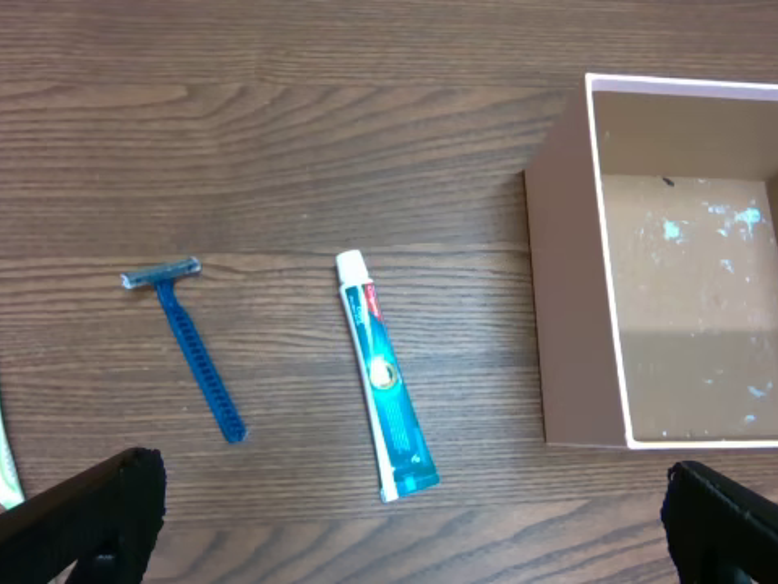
[INFO] left or right from the fingertips to the green-and-white toothbrush: left
[INFO] L/R offset from the gripper to the blue razor (centimeters; use signs: + is left): +14.5
[INFO] fingertip-to-toothpaste tube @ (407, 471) distance (centimeters): 21.1
[INFO] forward end effector travel left to the green-and-white toothbrush (centimeters): 13.1
[INFO] forward reach from fingertips to the blue razor (centimeters): 20.6
